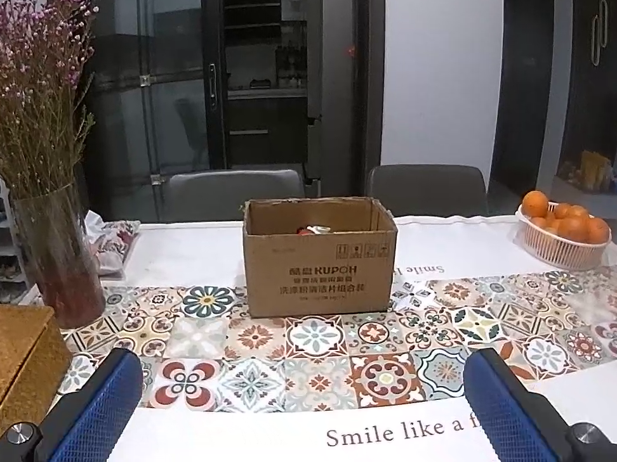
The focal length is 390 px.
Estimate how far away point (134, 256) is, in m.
0.82
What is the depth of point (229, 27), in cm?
334.9
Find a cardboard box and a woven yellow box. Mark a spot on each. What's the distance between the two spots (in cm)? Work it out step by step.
Cardboard box: pixel (340, 271), depth ≈ 59.7 cm
Woven yellow box: pixel (2, 374), depth ≈ 36.1 cm
Offset across the image ≈ 45.1 cm
Depth offset = 59.7 - 36.1 = 23.6 cm
Distance = √(offset across the image² + depth offset²) = √(45.1² + 23.6²) = 50.9 cm
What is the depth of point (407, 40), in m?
1.51
